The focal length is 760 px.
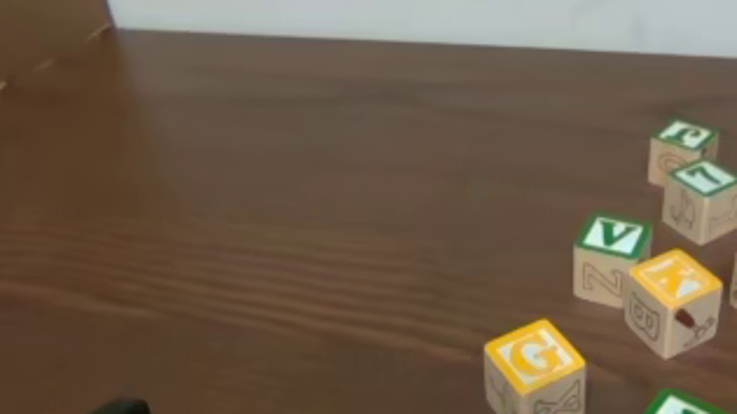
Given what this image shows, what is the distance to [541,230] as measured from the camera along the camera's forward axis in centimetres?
40.5

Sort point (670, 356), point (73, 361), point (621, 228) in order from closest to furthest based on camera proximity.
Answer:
point (670, 356) < point (621, 228) < point (73, 361)

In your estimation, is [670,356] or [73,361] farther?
[73,361]

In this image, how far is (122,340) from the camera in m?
0.382

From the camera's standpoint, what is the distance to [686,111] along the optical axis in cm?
49.3

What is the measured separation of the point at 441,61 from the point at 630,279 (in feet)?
1.095

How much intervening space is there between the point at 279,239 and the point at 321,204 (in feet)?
0.123

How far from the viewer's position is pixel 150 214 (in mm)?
475

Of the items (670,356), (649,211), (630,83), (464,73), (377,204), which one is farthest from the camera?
(464,73)

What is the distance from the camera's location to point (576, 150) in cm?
46.8

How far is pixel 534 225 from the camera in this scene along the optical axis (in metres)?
0.408

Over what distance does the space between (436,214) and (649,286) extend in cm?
14.8

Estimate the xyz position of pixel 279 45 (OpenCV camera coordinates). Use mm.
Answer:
(-75, -142, 682)

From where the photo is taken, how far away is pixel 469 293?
370 mm

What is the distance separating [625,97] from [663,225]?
0.160 metres

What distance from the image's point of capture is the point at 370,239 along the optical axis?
420 mm

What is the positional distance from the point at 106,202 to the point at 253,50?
0.773ft

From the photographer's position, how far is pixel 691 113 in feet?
1.606

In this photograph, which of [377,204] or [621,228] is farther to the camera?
[377,204]

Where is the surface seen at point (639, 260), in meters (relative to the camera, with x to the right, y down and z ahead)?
(0.123, 0.025, 0.331)

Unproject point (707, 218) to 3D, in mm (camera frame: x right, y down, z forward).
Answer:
(171, 6, 364)

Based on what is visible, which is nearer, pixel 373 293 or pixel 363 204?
pixel 373 293

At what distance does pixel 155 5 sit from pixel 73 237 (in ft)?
1.122
